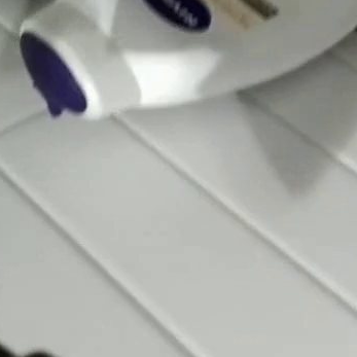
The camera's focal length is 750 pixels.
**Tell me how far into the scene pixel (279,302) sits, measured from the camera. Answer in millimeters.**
349 millimeters

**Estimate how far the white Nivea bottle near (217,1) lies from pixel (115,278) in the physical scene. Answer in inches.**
6.4 inches

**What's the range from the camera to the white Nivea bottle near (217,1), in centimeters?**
40.7 centimeters

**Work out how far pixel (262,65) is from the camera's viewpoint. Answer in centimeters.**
40.2 centimeters

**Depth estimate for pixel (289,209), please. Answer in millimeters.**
390 millimeters

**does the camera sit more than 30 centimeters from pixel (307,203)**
yes

